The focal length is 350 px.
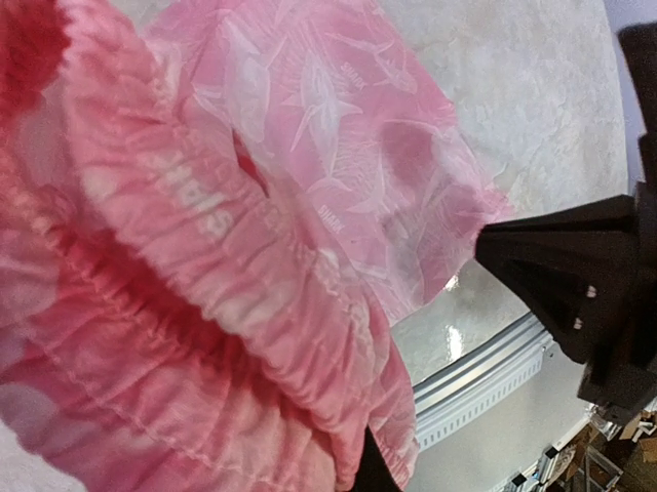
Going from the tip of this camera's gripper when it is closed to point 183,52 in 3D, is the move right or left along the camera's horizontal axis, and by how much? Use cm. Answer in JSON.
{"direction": "left", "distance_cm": 10.2}

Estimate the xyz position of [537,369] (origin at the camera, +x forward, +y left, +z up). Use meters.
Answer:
(0.463, -0.338, -0.206)

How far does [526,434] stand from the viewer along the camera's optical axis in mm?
531

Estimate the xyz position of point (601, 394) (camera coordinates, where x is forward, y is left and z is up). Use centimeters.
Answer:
(10.9, -11.9, -6.7)

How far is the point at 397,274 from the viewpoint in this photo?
0.317 m

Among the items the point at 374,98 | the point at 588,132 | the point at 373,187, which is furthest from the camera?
the point at 588,132

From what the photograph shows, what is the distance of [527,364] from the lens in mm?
445

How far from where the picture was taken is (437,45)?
0.271 metres

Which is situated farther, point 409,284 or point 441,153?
point 409,284

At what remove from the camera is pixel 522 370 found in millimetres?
444

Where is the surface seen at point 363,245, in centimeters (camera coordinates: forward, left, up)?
(29.8, -3.3, -0.4)

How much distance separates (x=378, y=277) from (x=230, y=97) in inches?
7.69

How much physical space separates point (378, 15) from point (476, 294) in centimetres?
30.2

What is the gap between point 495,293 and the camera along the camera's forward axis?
1.231ft

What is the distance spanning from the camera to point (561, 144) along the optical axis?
1.167 feet

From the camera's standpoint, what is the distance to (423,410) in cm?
38.9

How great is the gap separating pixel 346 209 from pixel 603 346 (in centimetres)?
21.2

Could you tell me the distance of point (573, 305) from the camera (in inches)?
5.40

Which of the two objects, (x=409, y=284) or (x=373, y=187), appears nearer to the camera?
(x=373, y=187)

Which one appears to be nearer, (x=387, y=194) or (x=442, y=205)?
(x=387, y=194)

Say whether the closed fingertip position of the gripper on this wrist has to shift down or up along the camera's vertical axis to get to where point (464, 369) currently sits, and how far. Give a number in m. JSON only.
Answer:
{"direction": "down", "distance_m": 0.109}

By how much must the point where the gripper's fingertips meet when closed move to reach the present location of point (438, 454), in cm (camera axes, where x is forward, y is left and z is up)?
(34.3, -16.8, -26.6)

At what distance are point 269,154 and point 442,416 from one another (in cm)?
39.0

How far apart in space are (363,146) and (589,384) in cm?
22.9

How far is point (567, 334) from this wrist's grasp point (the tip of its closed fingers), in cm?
11.8

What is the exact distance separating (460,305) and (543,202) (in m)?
0.166

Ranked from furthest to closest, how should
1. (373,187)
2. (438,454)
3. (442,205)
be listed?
(438,454) > (442,205) > (373,187)
